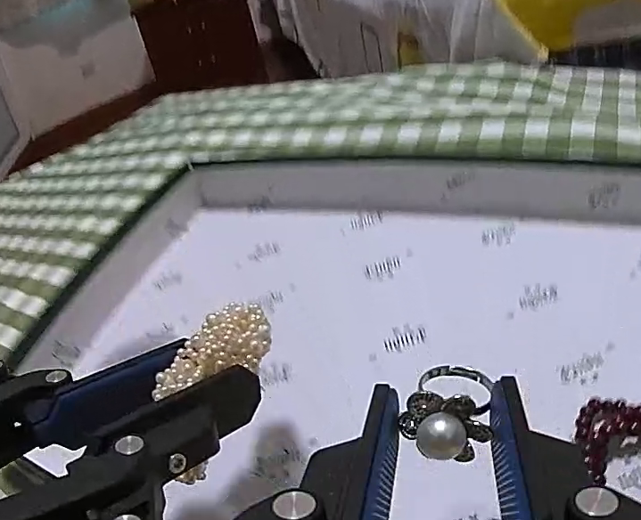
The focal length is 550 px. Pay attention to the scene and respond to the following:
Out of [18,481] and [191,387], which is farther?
[18,481]

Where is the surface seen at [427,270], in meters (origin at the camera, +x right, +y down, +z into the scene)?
(0.050, 0.005, 0.252)

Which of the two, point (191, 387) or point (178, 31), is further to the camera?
point (178, 31)

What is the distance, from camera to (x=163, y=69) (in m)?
2.08

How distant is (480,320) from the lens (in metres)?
0.22

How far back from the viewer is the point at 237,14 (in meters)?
2.01

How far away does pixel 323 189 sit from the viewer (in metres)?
0.31

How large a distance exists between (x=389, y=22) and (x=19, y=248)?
564 millimetres

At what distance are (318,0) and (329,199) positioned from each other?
3.405 ft

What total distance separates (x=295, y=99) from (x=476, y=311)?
12.35 inches

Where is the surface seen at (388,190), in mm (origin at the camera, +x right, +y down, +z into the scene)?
(36, -38, 291)

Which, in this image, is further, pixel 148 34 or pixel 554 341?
pixel 148 34

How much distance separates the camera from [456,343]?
213 mm

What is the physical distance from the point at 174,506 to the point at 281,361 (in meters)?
0.08

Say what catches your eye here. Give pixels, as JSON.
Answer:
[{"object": "pearl flower ring", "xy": [443, 425]}]

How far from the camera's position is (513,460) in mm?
86

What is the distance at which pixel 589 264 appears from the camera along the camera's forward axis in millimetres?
224

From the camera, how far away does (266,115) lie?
0.45 metres
